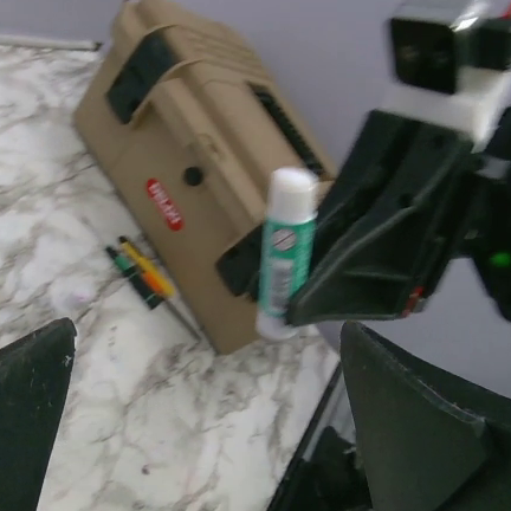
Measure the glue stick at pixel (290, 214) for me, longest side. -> 3.1 inches
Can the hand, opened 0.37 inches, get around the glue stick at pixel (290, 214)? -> no
